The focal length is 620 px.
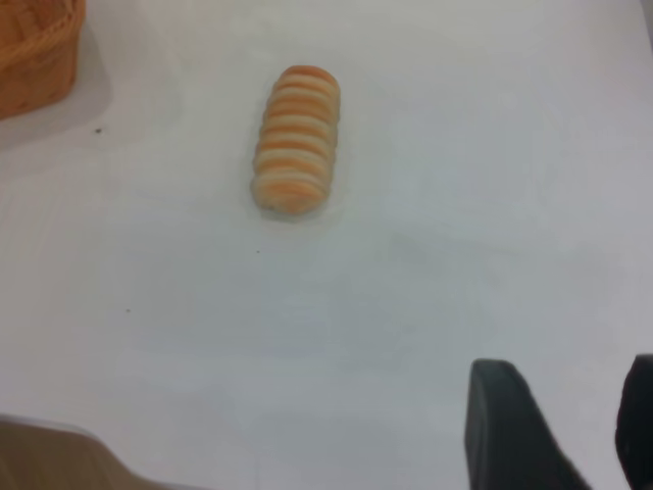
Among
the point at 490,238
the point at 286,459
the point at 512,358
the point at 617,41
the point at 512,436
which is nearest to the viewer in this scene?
the point at 512,436

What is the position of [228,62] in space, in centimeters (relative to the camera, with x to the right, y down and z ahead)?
(-8.7, -17.6, 58.4)

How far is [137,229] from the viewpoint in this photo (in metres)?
0.48

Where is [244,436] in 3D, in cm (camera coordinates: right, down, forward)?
(-5.0, 12.1, 40.7)

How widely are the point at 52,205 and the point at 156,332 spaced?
13.9cm

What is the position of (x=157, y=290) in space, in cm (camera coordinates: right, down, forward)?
(-12.0, 2.9, 45.5)

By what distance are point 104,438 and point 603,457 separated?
0.33 m

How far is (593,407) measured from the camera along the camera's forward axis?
43.9 cm

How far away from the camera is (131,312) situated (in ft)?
1.46

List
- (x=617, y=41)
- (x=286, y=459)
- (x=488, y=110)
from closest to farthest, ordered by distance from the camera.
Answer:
(x=286, y=459) < (x=488, y=110) < (x=617, y=41)

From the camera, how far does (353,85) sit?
584mm

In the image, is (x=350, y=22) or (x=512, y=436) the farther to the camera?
(x=350, y=22)

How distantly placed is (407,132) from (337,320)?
200 mm

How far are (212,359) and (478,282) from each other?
0.21 metres

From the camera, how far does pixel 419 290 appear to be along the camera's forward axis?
47.5 centimetres

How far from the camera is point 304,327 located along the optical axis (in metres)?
0.45

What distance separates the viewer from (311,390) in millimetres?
426

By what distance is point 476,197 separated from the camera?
0.53 meters

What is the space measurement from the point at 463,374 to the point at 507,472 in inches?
14.55

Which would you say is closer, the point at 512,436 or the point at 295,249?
the point at 512,436

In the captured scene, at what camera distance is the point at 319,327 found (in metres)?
0.45

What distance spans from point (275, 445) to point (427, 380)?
11.4 cm
